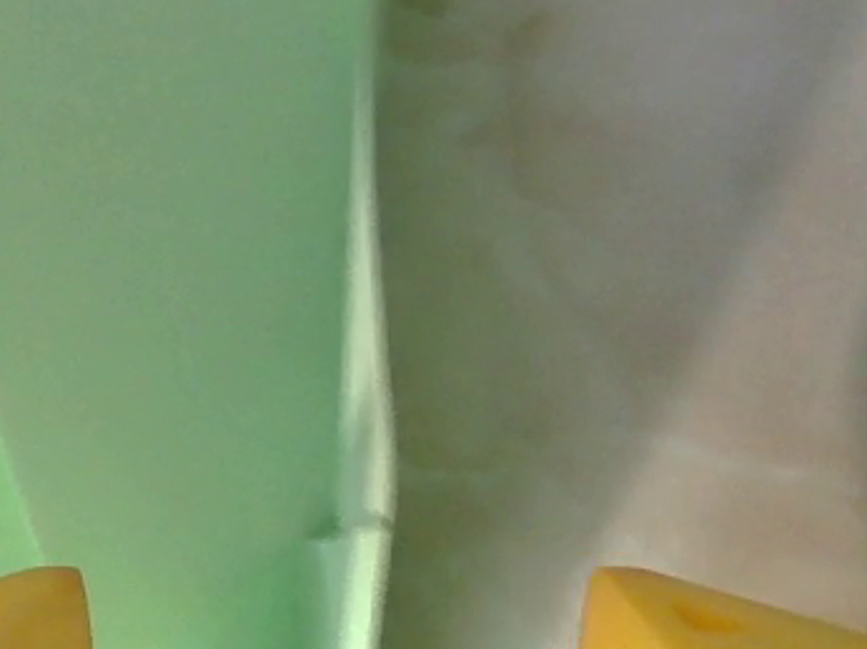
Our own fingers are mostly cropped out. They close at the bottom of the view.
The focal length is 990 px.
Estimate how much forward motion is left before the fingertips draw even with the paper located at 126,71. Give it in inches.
Roughly 1.9 inches.
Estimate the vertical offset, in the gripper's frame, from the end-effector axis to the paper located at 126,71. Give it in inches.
Go 1.6 inches up.
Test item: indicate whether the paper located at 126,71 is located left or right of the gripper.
Hmm, left.
